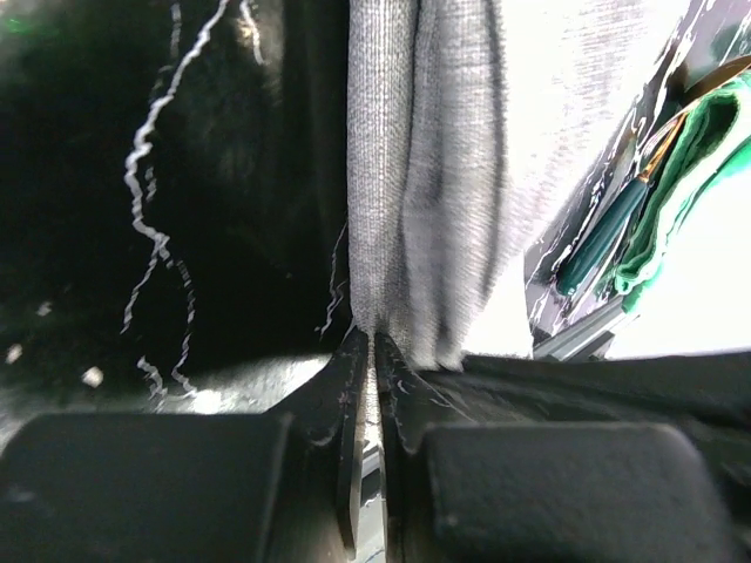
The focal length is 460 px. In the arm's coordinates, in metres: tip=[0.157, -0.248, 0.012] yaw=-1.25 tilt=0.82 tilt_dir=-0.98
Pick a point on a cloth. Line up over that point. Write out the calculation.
Cloth: at (486, 104)
Spot straight below the gripper: (359, 336)
Error right in the picture ≈ 0.019 m
Error up in the picture ≈ 0.076 m
Picture right, in the arm's axes = (cos(yaw), sin(yaw)) = (cos(-1.25), sin(-1.25)) = (0.315, -0.949)
Picture up, in the arm's axes = (-sin(yaw), cos(yaw)) = (0.949, 0.315)
Move = error right × picture right + error up × picture up = 0.019 × (0.315, -0.949) + 0.076 × (0.949, 0.315) = (0.078, 0.006) m
Goal = tip + move = (0.157, -0.248) + (0.078, 0.006) = (0.235, -0.242) m
Length of the move = √(0.078² + 0.006²) = 0.078 m
Lined up already (within 0.02 m)? 0.078 ≥ 0.02, so no
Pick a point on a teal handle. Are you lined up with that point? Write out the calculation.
Teal handle: at (590, 255)
Spot straight below the gripper: (359, 336)
Error right in the picture ≈ 0.186 m
Error up in the picture ≈ -0.051 m (measured parallel to the ground, though from here the point appears above the landing spot)
Picture right, in the arm's axes = (cos(yaw), sin(yaw)) = (cos(-1.25), sin(-1.25)) = (0.315, -0.949)
Picture up, in the arm's axes = (-sin(yaw), cos(yaw)) = (0.949, 0.315)
Move = error right × picture right + error up × picture up = 0.186 × (0.315, -0.949) + (-0.051) × (0.949, 0.315) = (0.010, -0.193) m
Goal = tip + move = (0.157, -0.248) + (0.010, -0.193) = (0.167, -0.441) m
Length of the move = √(0.010² + (-0.193)²) = 0.193 m
Lined up (within 0.02 m)? 0.193 ≥ 0.02, so no
